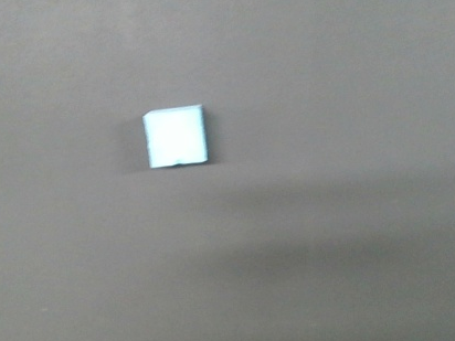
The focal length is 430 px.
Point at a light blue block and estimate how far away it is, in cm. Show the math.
Location: (173, 129)
Endpoints: (147, 140), (204, 133)
Apparent span = √((204 - 147)² + (140 - 133)²) = 57 px
Real span ≈ 6.4 cm
Distance from the camera = focal length × real span / apparent span = 430 × 6.4 / 57 = 48.3 cm
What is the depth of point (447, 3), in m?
0.49
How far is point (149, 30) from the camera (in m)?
0.50
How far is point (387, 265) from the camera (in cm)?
58.6
